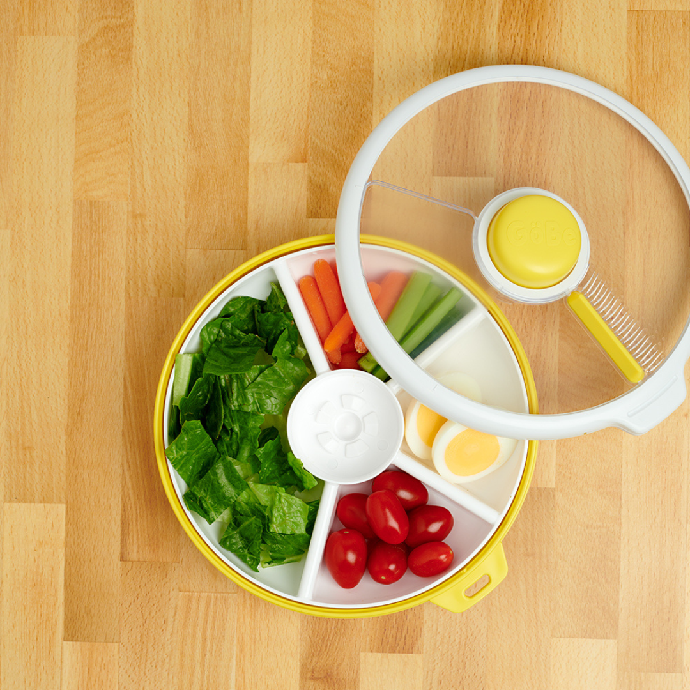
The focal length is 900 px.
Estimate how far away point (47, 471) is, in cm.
59.9
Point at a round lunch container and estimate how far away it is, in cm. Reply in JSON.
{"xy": [378, 429], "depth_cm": 55.9}
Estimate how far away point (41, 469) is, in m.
0.599
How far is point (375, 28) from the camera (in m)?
0.596
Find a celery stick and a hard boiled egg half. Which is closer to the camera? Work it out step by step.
Celery stick: pixel (402, 313), depth: about 48.5 cm
Hard boiled egg half: pixel (430, 419), depth: about 54.8 cm
Compare the depths: 48.5 < 54.8
Closer: celery stick
